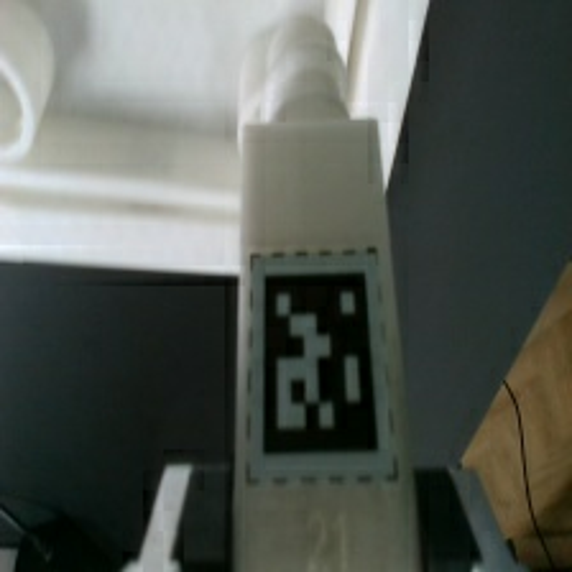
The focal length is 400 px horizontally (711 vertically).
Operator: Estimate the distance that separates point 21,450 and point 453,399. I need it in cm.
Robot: 34.6
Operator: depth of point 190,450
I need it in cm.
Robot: 33.7
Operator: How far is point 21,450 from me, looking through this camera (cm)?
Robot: 32.0
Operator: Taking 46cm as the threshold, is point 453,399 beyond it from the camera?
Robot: No.
